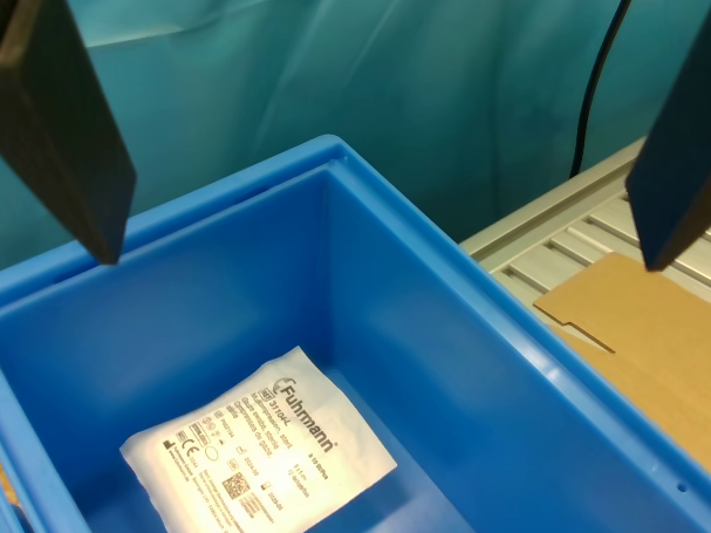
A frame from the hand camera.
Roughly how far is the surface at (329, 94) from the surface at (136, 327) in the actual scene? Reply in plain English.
~0.272 metres
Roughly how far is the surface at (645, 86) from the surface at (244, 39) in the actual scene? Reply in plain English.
~0.448 metres
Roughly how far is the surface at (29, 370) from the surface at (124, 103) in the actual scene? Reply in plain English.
~0.207 metres
